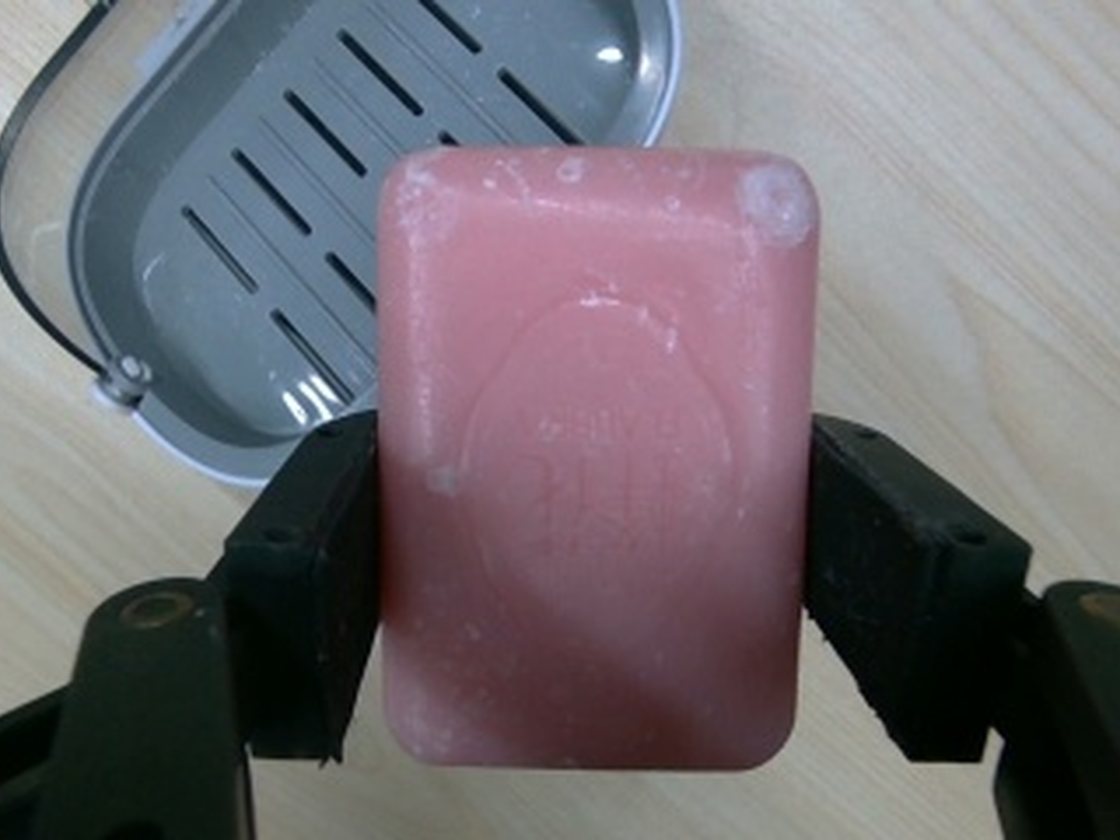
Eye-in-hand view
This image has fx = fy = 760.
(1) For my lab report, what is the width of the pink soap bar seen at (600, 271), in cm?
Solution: 4.8 centimeters
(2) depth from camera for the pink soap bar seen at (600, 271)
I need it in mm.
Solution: 81 millimeters
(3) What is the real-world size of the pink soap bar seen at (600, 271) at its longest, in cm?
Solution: 6.9 centimeters
